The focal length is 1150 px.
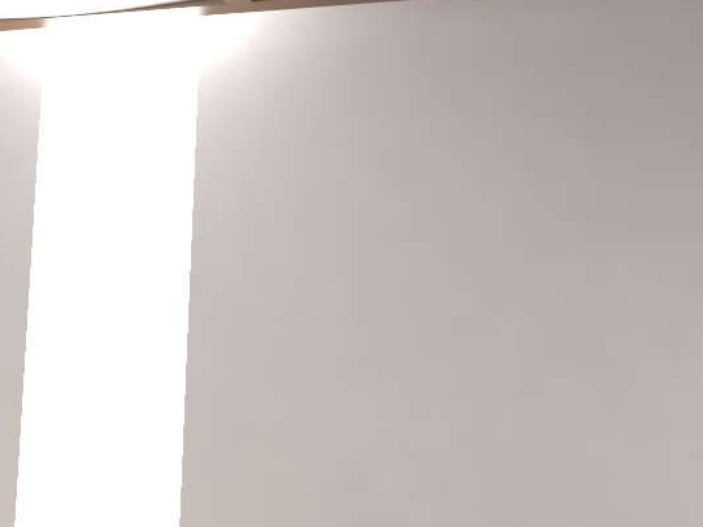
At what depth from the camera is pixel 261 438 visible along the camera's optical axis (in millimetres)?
4380

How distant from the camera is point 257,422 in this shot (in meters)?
4.39

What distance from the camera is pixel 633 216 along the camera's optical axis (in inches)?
159

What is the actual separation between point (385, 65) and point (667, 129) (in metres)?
1.10

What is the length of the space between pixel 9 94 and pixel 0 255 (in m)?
0.68

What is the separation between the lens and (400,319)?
4264mm

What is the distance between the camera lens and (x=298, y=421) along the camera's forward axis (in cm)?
434

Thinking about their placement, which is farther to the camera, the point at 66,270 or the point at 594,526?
the point at 66,270

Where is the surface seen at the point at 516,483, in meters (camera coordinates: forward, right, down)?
(4.06, 0.58, 0.78)

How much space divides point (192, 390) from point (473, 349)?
111cm

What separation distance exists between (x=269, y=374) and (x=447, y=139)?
1.11 metres

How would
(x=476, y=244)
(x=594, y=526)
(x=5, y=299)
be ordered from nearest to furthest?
(x=594, y=526), (x=476, y=244), (x=5, y=299)

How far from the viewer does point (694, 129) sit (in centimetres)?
401

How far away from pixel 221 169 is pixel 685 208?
1791mm

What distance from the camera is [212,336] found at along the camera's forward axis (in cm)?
449

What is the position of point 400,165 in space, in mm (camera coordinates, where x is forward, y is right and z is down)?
(4339, 187, -370)

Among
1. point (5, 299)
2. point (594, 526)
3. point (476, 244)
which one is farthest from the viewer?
point (5, 299)

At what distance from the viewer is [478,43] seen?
4305mm

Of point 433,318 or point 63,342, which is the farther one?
point 63,342

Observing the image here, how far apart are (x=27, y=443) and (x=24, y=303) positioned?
1.84 feet

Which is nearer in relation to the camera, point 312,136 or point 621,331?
point 621,331

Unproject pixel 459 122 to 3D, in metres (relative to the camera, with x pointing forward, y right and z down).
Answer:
(4.29, 0.40, -0.53)

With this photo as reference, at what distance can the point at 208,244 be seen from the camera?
4.55 meters
